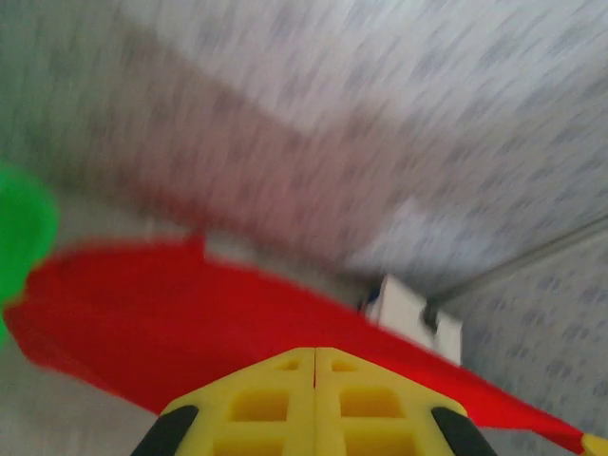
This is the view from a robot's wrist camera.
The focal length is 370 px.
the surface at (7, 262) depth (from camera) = 16.3 inches
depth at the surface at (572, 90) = 20.6 inches
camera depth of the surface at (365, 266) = 34.1 inches
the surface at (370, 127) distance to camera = 21.3 inches
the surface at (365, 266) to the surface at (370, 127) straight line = 15.9 inches
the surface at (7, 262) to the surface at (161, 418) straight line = 18.7 inches
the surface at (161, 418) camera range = 2.4 inches
